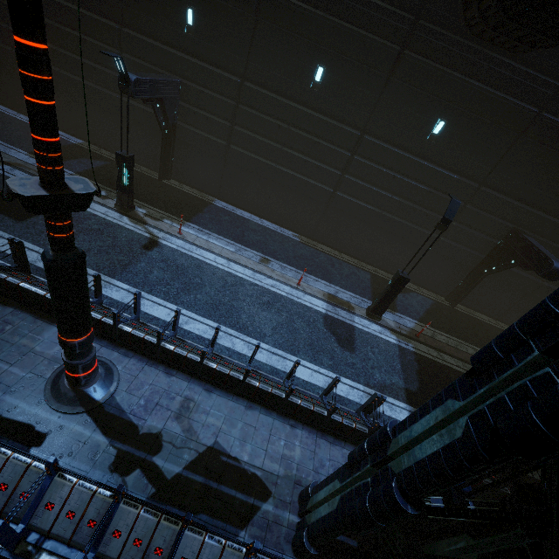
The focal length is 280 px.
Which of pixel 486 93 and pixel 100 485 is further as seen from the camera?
pixel 486 93

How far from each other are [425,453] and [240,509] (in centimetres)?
451

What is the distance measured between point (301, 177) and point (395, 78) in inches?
220

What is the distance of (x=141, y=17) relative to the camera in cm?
1240

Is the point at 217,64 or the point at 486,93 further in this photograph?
the point at 217,64

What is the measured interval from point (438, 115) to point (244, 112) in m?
8.62

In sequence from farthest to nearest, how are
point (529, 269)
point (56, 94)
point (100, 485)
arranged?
point (56, 94), point (529, 269), point (100, 485)

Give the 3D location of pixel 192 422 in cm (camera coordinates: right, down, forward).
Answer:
(-212, 348, 682)

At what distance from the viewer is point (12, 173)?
11.7 metres

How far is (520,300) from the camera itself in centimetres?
1571

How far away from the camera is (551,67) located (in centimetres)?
1030

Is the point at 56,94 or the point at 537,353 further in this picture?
the point at 56,94

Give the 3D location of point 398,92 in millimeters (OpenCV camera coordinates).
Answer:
(5052, -7939, 11844)

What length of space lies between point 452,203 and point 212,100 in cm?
1156

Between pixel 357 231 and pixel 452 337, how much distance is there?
7.10 metres

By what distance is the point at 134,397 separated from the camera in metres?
6.79

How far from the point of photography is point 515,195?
12.9 meters

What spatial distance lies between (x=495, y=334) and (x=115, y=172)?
22076mm

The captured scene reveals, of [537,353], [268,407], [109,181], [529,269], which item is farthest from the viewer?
[109,181]

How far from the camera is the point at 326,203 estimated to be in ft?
48.9

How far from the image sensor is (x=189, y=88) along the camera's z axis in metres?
13.3

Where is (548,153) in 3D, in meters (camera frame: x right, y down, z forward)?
(11.42, -5.35, 11.84)

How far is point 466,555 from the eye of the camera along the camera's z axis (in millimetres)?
4961
